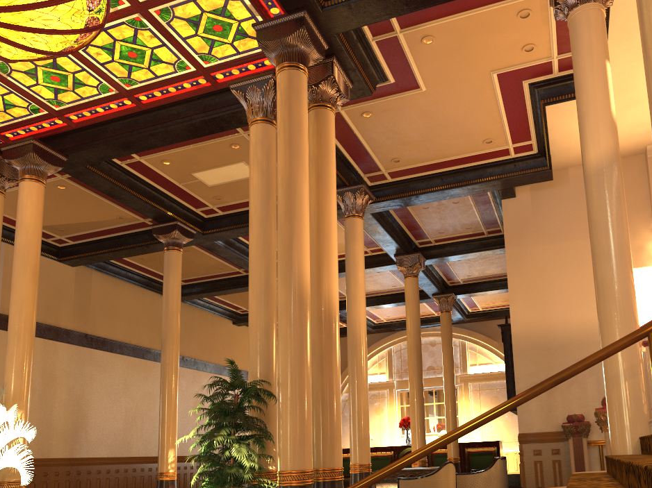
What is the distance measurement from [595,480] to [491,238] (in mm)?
11248

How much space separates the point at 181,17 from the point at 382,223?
649 cm

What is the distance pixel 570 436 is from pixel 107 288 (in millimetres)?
11974

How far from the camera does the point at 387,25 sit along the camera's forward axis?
7928mm

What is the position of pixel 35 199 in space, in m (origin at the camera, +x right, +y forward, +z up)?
(-4.34, 9.63, 0.62)

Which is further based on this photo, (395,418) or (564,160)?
(395,418)

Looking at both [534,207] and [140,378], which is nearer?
[534,207]

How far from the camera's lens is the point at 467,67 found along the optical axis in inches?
342

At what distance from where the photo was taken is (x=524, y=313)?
11.1 meters

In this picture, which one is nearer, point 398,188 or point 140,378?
point 398,188

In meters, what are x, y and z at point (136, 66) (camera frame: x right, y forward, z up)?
(-2.48, 8.63, 2.25)

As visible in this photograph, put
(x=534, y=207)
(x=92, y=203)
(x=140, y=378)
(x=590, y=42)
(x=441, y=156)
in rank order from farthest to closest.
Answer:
(x=140, y=378)
(x=92, y=203)
(x=534, y=207)
(x=441, y=156)
(x=590, y=42)

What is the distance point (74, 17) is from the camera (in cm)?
732

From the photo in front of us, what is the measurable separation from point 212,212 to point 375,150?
4.05 m

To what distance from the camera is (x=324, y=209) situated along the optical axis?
749cm

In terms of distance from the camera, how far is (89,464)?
1429cm

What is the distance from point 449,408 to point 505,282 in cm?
417

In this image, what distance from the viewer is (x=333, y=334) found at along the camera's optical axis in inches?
275

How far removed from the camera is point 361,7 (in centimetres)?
720

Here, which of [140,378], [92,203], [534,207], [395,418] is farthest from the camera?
[395,418]

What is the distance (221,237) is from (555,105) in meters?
7.25

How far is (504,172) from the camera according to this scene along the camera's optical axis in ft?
36.6

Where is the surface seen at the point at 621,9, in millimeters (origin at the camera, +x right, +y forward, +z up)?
(3613, 7831, 2859)
